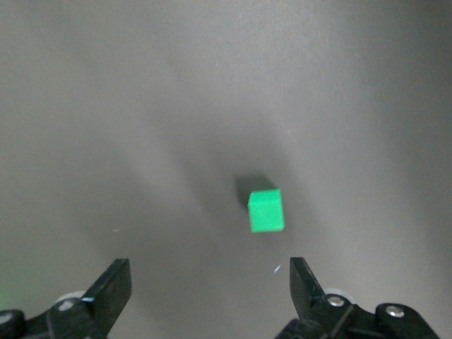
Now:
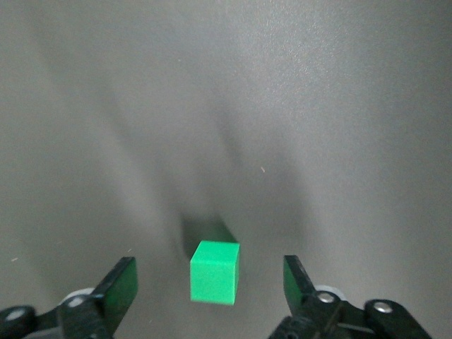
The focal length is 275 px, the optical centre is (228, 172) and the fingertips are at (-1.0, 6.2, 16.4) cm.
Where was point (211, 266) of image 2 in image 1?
[263, 205]
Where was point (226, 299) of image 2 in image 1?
[277, 226]
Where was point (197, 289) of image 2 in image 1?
[254, 223]
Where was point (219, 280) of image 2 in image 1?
[270, 214]
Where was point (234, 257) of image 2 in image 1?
[278, 197]
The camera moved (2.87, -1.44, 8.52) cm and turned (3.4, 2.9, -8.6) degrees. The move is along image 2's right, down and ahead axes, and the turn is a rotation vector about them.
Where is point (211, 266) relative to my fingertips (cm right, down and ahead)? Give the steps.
Same point in image 1: (263, 205)
Lens distortion: small
With the camera's turn undone = (263, 205) rotated by (-3.4, -2.9, 8.6) degrees = (243, 225)
Parallax in y = 225 - 266 = -41 px
Pixels from centre = 225 - 172 = 53 px
Depth = (focal length × move down - pixels from centre × move ahead) / parallax = (275 × (-1.44) - 53 × 8.52) / (-41) = (-396 - 451.56) / (-41) = -847.56 / (-41) = 20.7 cm
Right of the camera = (x - centre x) × depth / focal length = (211 - 228) × 20.7 / 275 = -1.3 cm
Down from the camera = (y - centre y) × depth / focal length = (266 - 172) × 20.7 / 275 = 7.1 cm
From the fingertips = (right, down, depth) - fingertips = (-1.3, 7.1, 20.7) - (-1.0, 6.2, 16.4) = (-0.3, 0.9, 4.3) cm
Is that point where the fingertips would close? no
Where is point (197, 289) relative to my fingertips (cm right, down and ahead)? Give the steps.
Same point in image 1: (254, 223)
Lens distortion: small
With the camera's turn undone = (254, 223) rotated by (-3.4, -2.9, 8.6) degrees = (231, 242)
Parallax in y = 242 - 289 = -47 px
Pixels from centre = 242 - 172 = 70 px
Depth = (focal length × move down - pixels from centre × move ahead) / parallax = (275 × (-1.44) - 70 × 8.52) / (-47) = (-396 - 596.4) / (-47) = -992.4 / (-47) = 21.1 cm
Right of the camera = (x - centre x) × depth / focal length = (197 - 228) × 21.1 / 275 = -2.4 cm
Down from the camera = (y - centre y) × depth / focal length = (289 - 172) × 21.1 / 275 = 9.0 cm
From the fingertips = (right, down, depth) - fingertips = (-2.4, 9.0, 21.1) - (-1.0, 6.2, 16.4) = (-1.4, 2.8, 4.7) cm
Is that point where the fingertips would close? no
